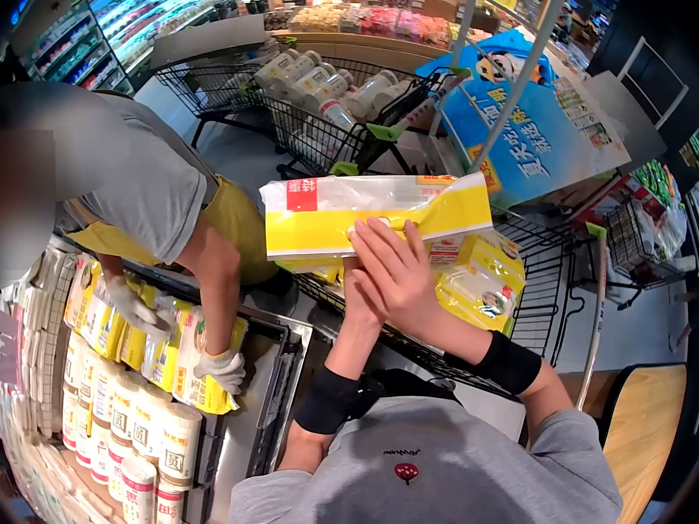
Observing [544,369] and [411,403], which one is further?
[411,403]

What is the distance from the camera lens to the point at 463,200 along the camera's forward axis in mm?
254

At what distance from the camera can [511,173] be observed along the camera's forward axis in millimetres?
981

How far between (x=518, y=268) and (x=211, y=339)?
87.7cm

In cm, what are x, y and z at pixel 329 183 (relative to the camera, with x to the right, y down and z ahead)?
(-2.1, -8.1, 27.1)

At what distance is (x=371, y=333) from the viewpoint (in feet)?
1.122

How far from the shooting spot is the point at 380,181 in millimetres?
271

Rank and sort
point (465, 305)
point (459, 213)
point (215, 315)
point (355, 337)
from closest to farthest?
point (459, 213)
point (355, 337)
point (215, 315)
point (465, 305)

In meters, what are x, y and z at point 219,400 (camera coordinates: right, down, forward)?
(-0.302, 0.324, 0.513)

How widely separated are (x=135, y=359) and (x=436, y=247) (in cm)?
79.4

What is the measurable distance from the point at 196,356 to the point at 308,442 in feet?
1.329

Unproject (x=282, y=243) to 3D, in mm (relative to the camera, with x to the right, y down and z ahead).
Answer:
(-68, -19, 270)

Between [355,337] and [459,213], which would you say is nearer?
[459,213]

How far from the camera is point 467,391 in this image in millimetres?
1172

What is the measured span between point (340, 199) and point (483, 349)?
0.251 m

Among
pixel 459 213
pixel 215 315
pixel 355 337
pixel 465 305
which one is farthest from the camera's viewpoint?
pixel 465 305

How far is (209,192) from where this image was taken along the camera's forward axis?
0.488 m

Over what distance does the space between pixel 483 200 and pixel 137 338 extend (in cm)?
83.9

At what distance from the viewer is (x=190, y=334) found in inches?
22.21

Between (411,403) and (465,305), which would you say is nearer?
(411,403)

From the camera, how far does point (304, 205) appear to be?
0.272m

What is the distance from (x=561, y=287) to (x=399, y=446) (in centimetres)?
66.5

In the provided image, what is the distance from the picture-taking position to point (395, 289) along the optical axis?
0.875ft
